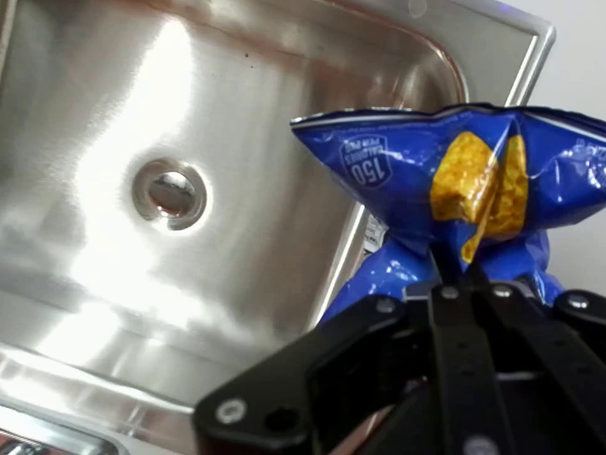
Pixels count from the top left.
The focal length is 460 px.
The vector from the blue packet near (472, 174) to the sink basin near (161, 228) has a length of 0.350 meters.
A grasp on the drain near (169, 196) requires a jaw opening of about 0.065 meters.
